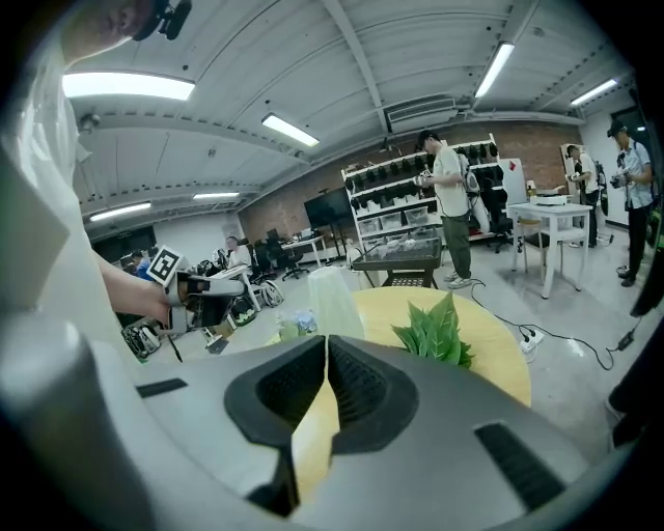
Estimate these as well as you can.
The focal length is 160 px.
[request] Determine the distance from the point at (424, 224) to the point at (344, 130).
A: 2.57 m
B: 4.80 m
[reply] A: 2.57 m
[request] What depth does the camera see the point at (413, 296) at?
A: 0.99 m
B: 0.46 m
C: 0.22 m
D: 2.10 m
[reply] B: 0.46 m
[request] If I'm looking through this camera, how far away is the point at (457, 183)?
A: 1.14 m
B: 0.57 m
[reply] A: 1.14 m
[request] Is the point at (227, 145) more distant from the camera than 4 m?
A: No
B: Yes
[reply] A: No
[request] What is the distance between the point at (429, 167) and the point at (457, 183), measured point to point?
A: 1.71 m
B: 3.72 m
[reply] A: 1.71 m
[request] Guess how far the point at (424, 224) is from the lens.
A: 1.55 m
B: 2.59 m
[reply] B: 2.59 m
